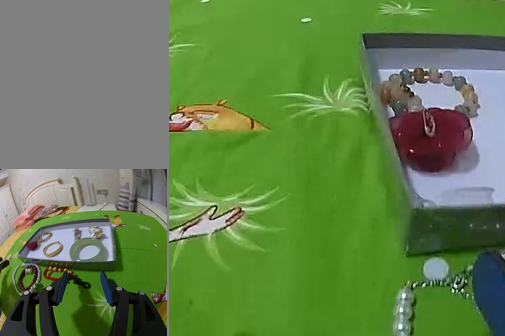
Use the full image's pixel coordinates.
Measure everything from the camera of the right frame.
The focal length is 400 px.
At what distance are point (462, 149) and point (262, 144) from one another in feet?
0.38

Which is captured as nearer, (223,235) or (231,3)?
(223,235)

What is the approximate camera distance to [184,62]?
1.028 feet

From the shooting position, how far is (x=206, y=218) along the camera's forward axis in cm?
19.2

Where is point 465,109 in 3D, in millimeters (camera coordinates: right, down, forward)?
(87, -38, 256)

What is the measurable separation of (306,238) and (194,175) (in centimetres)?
7.8

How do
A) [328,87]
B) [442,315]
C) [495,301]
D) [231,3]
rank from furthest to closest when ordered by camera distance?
[231,3]
[328,87]
[442,315]
[495,301]

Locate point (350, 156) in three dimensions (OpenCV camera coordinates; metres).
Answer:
(0.008, -0.007, 0.229)

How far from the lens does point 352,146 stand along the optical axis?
9.33 inches

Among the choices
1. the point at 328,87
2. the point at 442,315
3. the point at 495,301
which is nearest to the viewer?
the point at 495,301

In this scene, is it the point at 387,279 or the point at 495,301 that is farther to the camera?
the point at 387,279

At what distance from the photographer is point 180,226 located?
187 mm

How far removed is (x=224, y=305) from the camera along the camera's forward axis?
15.8 cm

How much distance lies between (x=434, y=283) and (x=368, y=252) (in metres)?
0.03

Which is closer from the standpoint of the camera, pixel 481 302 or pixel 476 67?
pixel 481 302

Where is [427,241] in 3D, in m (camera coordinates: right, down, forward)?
(0.041, 0.033, 0.173)

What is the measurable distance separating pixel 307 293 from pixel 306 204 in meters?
0.05

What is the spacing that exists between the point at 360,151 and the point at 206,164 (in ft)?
0.30

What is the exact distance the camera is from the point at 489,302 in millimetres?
105

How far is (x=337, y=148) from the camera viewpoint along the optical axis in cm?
23.4

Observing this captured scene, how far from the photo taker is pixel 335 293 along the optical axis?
0.543 feet

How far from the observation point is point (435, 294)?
0.541 ft

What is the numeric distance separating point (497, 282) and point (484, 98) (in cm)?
20.1
